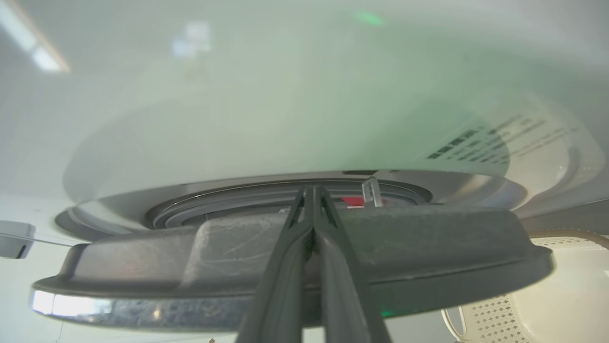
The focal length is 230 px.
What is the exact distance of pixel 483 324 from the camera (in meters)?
0.437

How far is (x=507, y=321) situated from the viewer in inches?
16.41

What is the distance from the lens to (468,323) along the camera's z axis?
45.1 cm

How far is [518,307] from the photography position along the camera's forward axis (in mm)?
412
